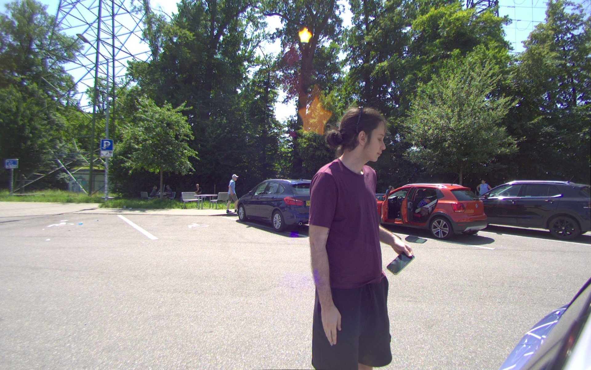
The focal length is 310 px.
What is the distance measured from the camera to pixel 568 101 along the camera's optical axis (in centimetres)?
2314

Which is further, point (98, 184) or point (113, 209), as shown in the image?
point (98, 184)

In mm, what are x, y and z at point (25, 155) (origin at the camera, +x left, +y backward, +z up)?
(23131, -26568, 2199)

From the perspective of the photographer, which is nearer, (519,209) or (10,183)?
(519,209)

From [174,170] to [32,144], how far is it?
1855 centimetres

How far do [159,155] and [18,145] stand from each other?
1856 centimetres

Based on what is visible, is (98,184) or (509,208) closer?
(509,208)

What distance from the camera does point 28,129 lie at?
2708 centimetres

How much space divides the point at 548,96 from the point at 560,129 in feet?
11.8

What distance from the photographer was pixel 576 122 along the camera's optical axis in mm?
19351

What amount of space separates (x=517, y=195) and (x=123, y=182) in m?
32.3

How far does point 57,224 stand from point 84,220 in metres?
1.08

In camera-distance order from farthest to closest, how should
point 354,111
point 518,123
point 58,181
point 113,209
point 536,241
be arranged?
point 58,181 > point 518,123 > point 113,209 > point 536,241 > point 354,111

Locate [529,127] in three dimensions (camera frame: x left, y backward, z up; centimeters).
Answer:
(-1555, -1996, 336)

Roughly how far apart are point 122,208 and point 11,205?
653cm

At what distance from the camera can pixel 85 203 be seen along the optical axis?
63.0ft

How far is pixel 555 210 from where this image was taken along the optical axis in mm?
8572

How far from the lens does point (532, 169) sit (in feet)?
65.5

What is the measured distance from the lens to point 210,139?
25.6 meters

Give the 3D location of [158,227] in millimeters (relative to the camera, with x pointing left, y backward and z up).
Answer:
(4277, -9820, -1425)

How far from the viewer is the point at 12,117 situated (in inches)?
1020

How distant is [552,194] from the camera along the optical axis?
8.69 meters

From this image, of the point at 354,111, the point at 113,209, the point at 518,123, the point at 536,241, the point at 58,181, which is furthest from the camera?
the point at 58,181
